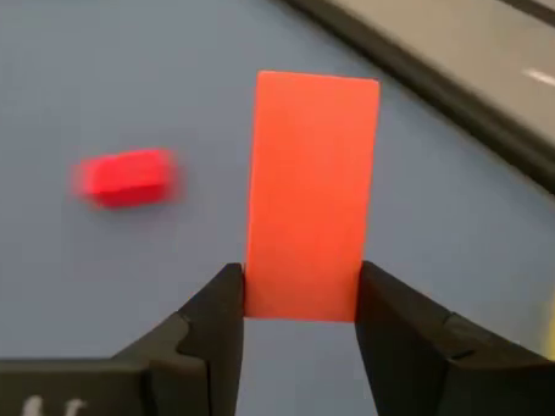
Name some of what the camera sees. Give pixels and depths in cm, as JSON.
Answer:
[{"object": "flat salmon-orange rectangular block", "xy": [314, 190], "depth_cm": 10.0}, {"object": "small red block", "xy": [125, 177], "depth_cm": 27.6}]

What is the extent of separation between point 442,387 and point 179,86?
0.333 metres

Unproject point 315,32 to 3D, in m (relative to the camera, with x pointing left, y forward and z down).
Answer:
(-0.033, 0.350, -0.155)

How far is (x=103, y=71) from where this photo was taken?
1.190ft

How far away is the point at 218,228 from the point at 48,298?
13.6cm

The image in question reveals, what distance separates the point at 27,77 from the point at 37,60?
0.022 meters

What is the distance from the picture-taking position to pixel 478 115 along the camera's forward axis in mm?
277

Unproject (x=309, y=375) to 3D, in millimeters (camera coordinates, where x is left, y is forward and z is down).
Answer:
(-19, 234, 99)

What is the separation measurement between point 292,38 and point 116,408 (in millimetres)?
360

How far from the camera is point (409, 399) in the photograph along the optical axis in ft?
0.235

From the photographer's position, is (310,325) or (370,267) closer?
(370,267)

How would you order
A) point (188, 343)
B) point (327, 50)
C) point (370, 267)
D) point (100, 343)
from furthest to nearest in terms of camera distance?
point (327, 50) → point (100, 343) → point (370, 267) → point (188, 343)

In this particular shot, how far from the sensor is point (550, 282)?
23.8cm

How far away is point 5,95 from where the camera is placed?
0.367 m

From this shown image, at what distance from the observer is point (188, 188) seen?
0.302 metres

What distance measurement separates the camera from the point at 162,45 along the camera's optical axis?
0.366m

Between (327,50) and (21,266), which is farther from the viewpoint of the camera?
(327,50)

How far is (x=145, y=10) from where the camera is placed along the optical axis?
1.277 feet
